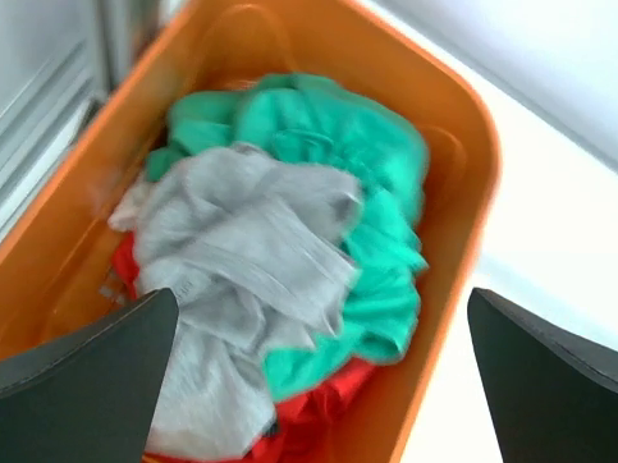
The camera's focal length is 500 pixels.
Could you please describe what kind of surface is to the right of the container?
It is a plain white surface.
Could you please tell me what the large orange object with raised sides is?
An orange bin
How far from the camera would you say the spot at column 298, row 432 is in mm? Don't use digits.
Four hundred three millimetres.
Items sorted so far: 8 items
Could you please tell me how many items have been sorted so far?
So far, 8 items have been sorted.
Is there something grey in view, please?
Yes, there is a crumpled grey item in view.
